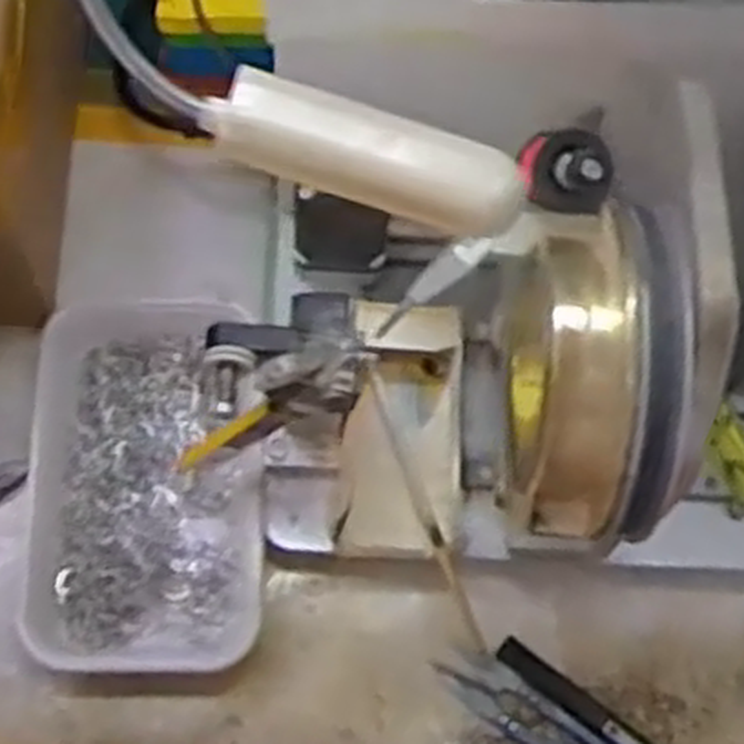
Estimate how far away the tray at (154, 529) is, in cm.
55.4
